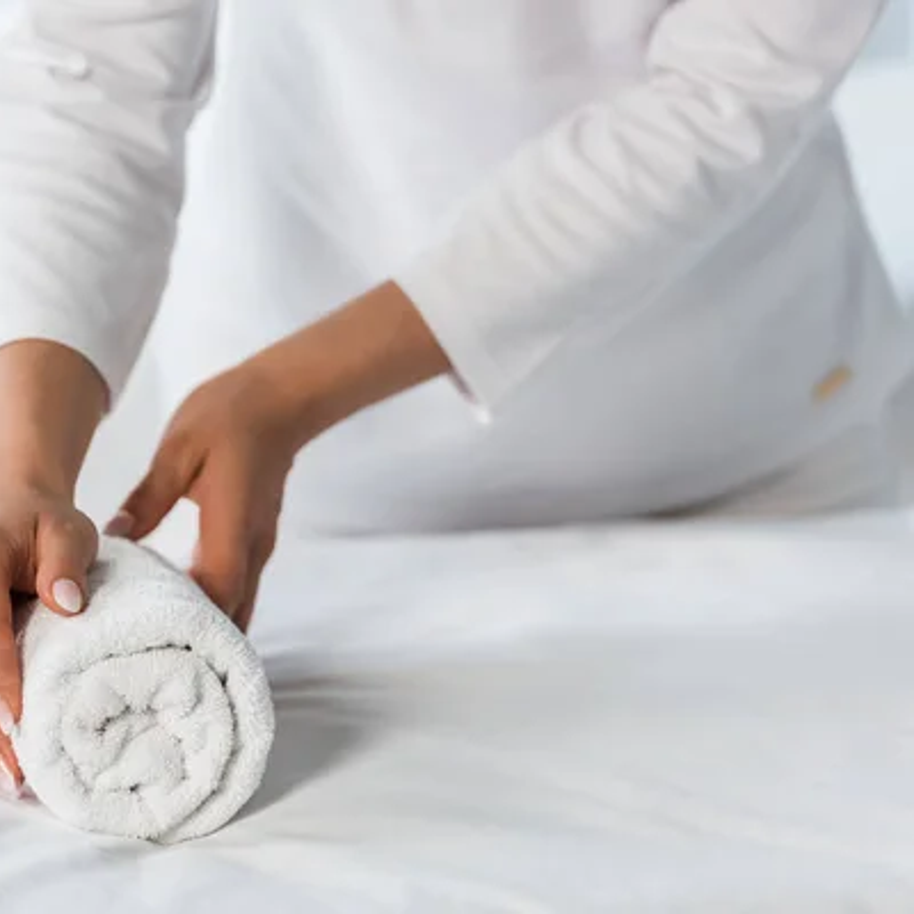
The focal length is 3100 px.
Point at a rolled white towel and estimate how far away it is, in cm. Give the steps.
Location: (142, 707)
Endpoints: (108, 540), (172, 842)
Apparent size = sqrt((172 - 108)**2 + (842 - 540)**2) = 309 px
Real size ~ 14.5 cm
Distance from the camera = focal length * real size / apparent size = 3100 * 14.5 / 309 = 145.5 cm
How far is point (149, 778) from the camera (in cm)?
145.5
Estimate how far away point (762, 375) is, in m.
1.924
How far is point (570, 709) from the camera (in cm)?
155.6
